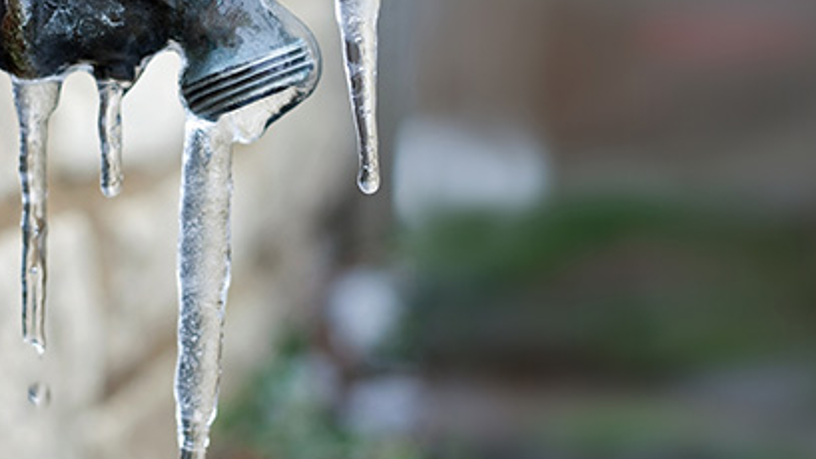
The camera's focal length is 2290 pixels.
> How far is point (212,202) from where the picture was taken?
465 mm
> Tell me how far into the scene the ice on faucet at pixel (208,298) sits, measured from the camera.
470 mm
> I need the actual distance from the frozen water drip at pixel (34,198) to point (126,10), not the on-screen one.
67 mm
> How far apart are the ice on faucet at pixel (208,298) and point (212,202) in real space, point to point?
21 mm
